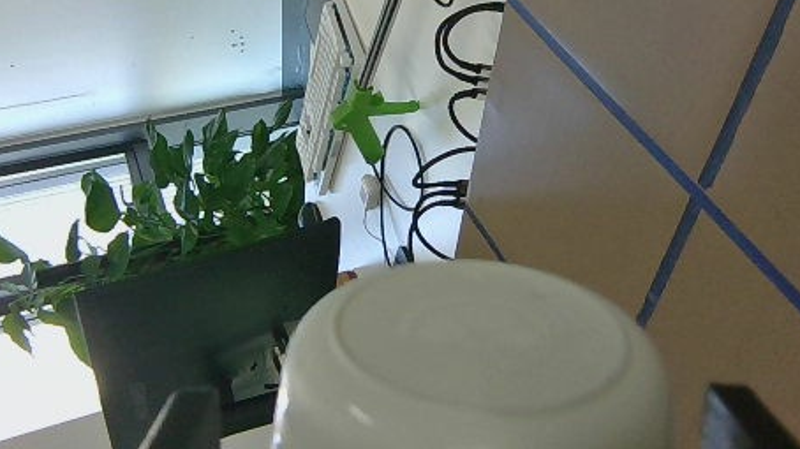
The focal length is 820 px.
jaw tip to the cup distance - 61mm.
